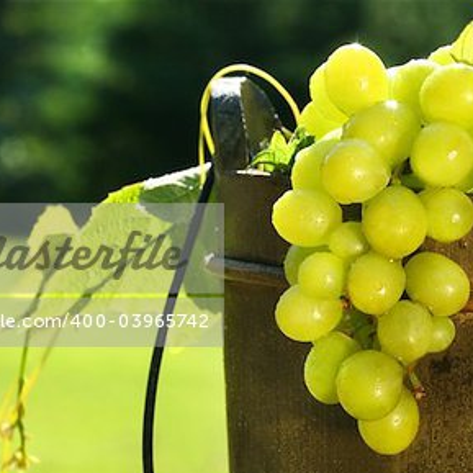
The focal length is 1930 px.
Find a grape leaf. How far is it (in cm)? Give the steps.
Position in the image: (115, 234)
Edges: (41, 316), (202, 174)
Apparent size = √((202 - 41)² + (316 - 174)²) = 215 px
True size ≈ 8.1 cm
Distance = focal length × true size / apparent size = 1930 × 8.1 / 215 = 72.7 cm
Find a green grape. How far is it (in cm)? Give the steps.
Position in the image: (395, 221)
Edges: (395, 185), (395, 257)
Apparent size = 257 - 185 = 72 px
True size ≈ 2.1 cm
Distance = focal length × true size / apparent size = 1930 × 2.1 / 72 = 56.3 cm
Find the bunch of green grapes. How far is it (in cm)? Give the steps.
Position in the image: (380, 251)
Edges: (360, 434), (432, 54)
Apparent size = √((432 - 360)² + (434 - 54)²) = 387 px
True size ≈ 11.7 cm
Distance = focal length × true size / apparent size = 1930 × 11.7 / 387 = 58.3 cm
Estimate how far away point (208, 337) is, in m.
0.750
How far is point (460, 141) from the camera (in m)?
0.575
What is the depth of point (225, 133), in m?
0.671
